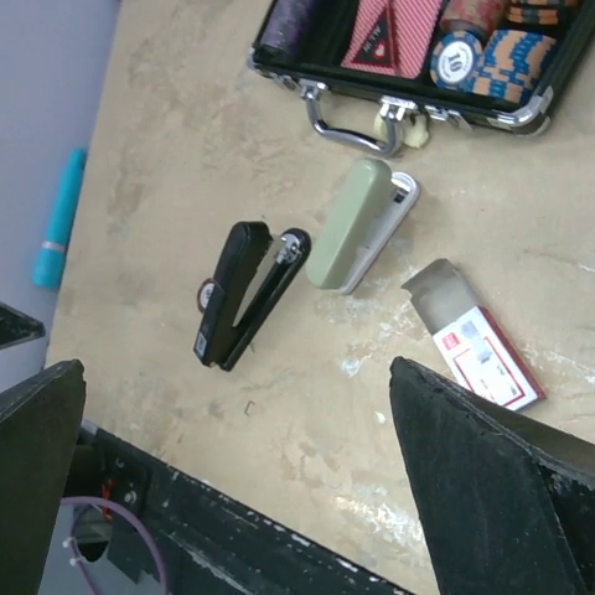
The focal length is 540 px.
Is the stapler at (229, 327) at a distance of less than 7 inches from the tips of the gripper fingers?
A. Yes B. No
B

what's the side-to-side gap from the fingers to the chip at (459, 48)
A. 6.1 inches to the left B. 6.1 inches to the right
B

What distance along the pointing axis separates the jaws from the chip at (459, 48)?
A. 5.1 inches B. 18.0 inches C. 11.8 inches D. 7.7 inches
C

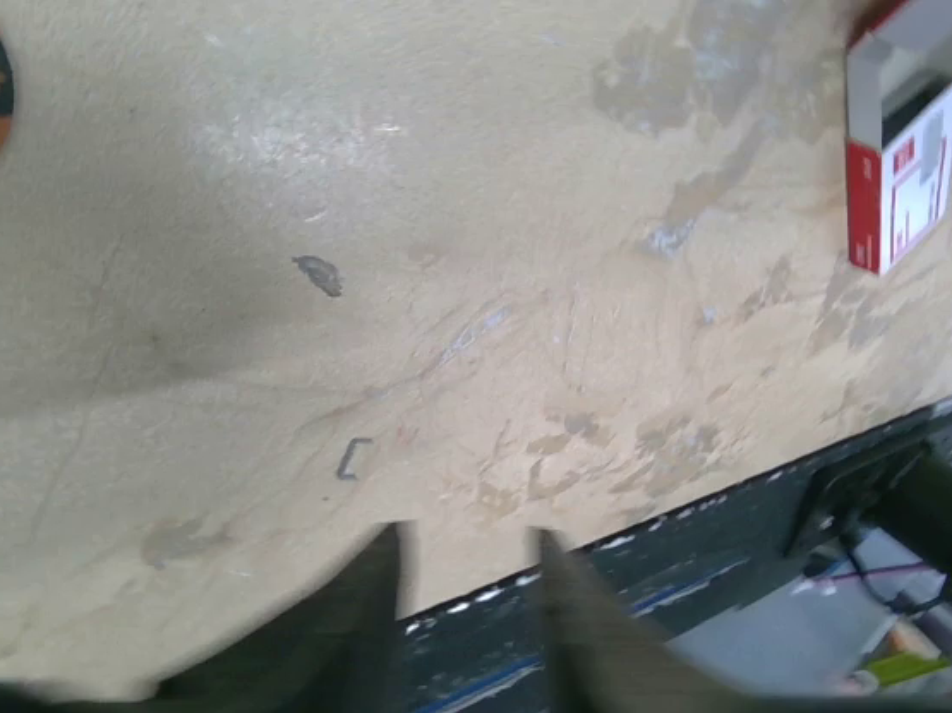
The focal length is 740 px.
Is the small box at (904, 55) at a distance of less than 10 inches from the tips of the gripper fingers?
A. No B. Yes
B

